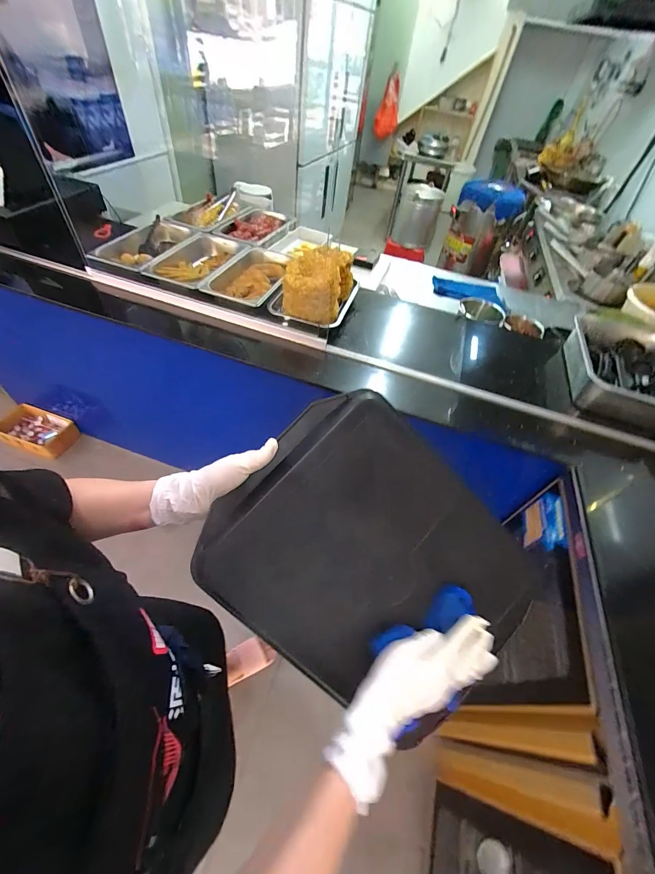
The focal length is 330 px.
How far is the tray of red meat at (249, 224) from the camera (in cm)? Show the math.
Edge pixels: (218, 233), (288, 220)
True span ≈ 25.3 cm
Apparent span = √((288 - 218)² + (233 - 220)²) = 71 px
Depth = focal length × true span / apparent span = 330 × 25.3 / 71 = 117.6 cm
